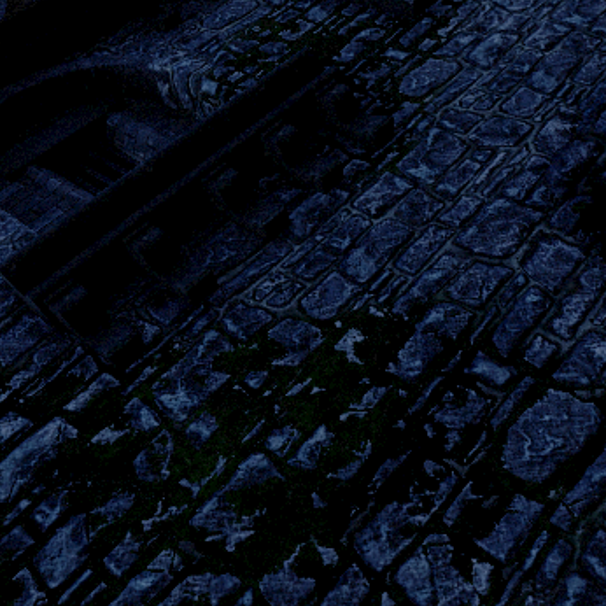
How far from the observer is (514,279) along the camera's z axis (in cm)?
500

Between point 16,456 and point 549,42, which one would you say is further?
point 549,42

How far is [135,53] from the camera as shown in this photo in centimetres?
892

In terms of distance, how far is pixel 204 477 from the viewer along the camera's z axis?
13.7ft

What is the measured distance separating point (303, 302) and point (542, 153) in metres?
3.07

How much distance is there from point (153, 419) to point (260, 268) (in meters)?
1.81

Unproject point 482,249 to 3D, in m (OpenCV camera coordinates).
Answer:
(1.69, -0.46, 5.30)

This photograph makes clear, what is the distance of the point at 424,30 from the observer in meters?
8.11

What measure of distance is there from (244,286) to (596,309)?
3153 mm

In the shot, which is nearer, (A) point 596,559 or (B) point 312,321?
(A) point 596,559

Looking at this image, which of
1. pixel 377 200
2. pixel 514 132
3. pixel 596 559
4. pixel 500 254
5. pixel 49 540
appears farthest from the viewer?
pixel 514 132

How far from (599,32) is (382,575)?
7.22 meters

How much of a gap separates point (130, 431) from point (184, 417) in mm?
455

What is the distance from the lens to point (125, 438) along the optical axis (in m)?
4.55

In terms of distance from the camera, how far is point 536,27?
7.74 meters

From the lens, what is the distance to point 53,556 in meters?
3.97

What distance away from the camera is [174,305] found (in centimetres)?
546

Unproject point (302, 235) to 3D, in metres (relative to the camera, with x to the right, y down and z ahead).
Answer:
(0.01, -0.61, 5.83)

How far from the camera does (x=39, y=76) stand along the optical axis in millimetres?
8720

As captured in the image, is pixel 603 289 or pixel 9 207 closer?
pixel 603 289

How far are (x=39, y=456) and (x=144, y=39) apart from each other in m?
6.76

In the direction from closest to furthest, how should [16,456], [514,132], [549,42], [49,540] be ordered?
[49,540]
[16,456]
[514,132]
[549,42]

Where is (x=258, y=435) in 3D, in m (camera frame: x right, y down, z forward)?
(-0.35, 1.07, 4.36)
